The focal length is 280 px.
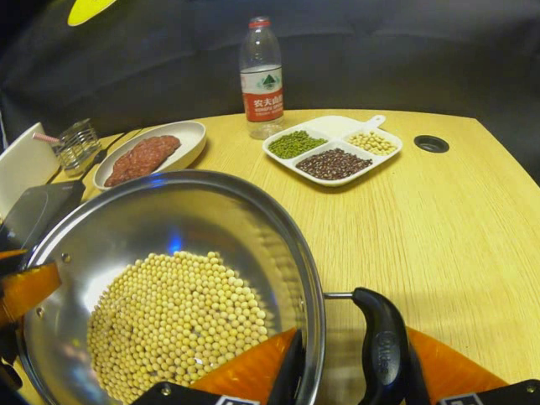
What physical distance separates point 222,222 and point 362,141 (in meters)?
0.234

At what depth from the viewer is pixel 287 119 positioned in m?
0.477

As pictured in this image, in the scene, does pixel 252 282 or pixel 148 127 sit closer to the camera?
pixel 252 282

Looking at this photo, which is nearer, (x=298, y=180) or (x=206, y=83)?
(x=298, y=180)

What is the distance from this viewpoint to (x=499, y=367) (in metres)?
0.097

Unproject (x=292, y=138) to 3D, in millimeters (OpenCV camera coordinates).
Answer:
(29, -105, 381)

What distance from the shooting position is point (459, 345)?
12.3 cm

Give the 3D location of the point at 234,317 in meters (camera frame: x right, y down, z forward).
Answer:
(-0.030, 0.091, 0.176)

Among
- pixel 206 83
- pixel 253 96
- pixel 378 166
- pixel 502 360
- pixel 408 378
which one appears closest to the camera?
pixel 408 378

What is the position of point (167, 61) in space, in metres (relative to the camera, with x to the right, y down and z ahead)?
(-0.248, -0.342, 0.481)

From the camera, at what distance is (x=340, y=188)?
0.287m

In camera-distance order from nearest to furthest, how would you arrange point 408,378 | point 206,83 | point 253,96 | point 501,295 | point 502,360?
point 408,378 < point 502,360 < point 501,295 < point 253,96 < point 206,83

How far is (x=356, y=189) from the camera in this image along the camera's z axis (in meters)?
0.280

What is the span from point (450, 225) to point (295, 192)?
0.555 ft

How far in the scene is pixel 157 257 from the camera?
23.7 centimetres

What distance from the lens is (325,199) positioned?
0.278 meters

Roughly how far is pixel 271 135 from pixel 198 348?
1.144ft

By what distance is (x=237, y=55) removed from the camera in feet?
1.493

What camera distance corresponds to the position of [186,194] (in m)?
0.222

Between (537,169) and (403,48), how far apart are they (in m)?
0.419

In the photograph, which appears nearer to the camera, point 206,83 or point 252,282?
point 252,282

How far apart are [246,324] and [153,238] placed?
0.132 metres

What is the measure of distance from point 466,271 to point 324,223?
139mm
